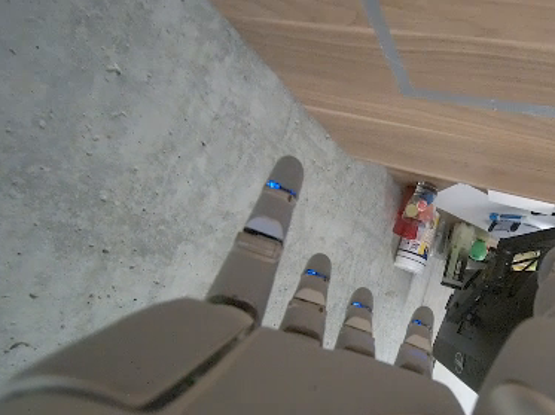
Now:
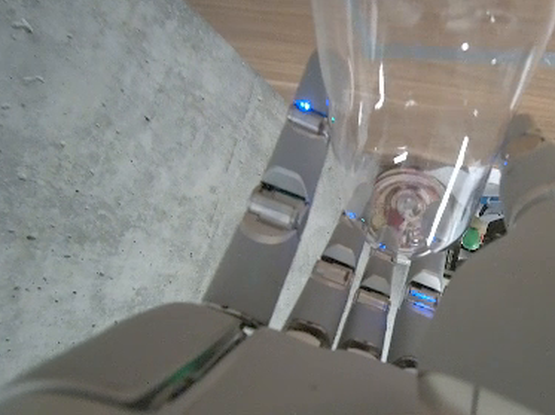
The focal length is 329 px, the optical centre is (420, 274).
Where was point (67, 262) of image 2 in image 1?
[132, 272]
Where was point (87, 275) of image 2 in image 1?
[145, 284]
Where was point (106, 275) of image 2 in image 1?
[160, 284]
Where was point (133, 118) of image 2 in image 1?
[192, 143]
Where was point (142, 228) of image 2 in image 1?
[192, 241]
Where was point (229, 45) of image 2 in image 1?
[274, 75]
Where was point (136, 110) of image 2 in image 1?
[195, 137]
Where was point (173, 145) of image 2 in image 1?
[222, 166]
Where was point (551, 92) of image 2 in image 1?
out of view
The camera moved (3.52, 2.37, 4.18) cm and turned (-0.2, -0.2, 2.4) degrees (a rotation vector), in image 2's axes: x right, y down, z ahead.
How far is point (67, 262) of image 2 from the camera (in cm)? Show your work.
In image 1: (132, 272)
Lens distortion: small
Without the rotation = (132, 272) rotated by (0.2, 0.2, -2.4) degrees = (134, 283)
Disparity in x = 134 - 67 = 67 px
Pixels from centre = 134 - 420 = -286 px
Depth = (focal length * move right - pixels from centre * move ahead) / disparity = (329 * 3.52 - (-286) * 4.18) / 67 = (1158.08 - (-1195.48)) / 67 = 2353.56 / 67 = 35.1 cm
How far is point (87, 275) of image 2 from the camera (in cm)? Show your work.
In image 1: (145, 284)
Lens distortion: small
Without the rotation = (145, 284) rotated by (0.2, 0.2, -2.4) degrees = (148, 294)
Disparity in x = 148 - 87 = 61 px
Pixels from centre = 148 - 420 = -272 px
Depth = (focal length * move right - pixels from centre * move ahead) / disparity = (329 * 3.52 - (-272) * 4.18) / 61 = (1158.08 - (-1136.96)) / 61 = 2295.04 / 61 = 37.6 cm
